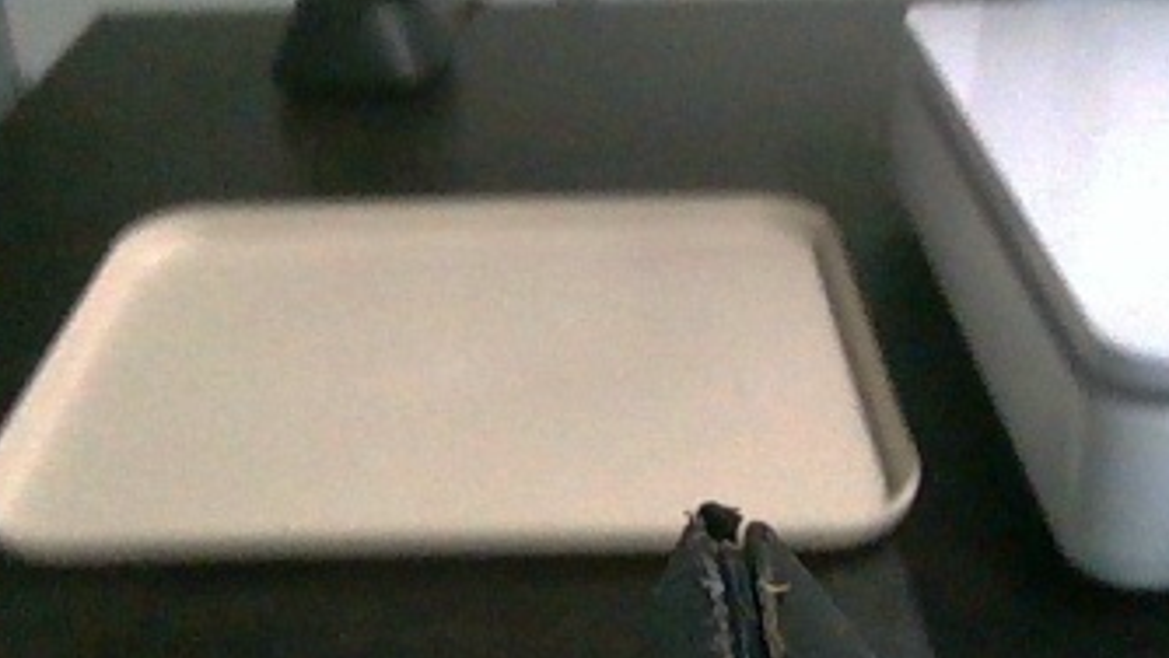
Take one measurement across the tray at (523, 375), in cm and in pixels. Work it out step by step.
True size ≈ 30.3 cm
Edge pixels: (31, 384), (881, 370)
Size in pixels = √((881 − 31)² + (384 − 370)²) = 850 px
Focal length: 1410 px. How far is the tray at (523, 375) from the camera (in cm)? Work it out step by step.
Depth = focal length × true size / size in pixels = 1410 × 30.3 / 850 = 50.3 cm
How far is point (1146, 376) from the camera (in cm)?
36.3
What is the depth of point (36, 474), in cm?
47.2
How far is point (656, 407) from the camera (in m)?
0.496
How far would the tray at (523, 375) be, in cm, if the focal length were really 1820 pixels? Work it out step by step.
Depth = focal length × true size / size in pixels = 1820 × 30.3 / 850 = 64.9 cm
